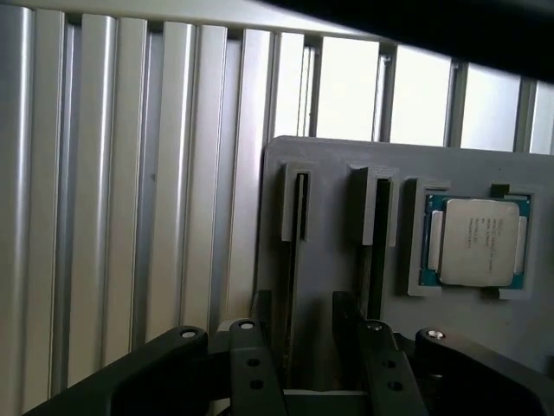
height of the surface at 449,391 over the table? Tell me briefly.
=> Its height is 3.4 inches.
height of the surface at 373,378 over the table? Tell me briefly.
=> Its height is 4.0 inches.
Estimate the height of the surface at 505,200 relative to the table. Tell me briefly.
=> Its height is 0.8 inches.
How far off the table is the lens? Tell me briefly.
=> It's 7.1 inches up.
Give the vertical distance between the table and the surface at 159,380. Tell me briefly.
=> It's 3.6 inches up.
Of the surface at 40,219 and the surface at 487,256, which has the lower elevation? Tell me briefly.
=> It's the surface at 40,219.
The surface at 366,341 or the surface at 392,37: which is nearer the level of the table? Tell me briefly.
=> It's the surface at 392,37.
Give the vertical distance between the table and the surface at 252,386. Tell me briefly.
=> It's 4.0 inches up.
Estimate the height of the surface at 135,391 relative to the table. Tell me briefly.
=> Its height is 3.9 inches.
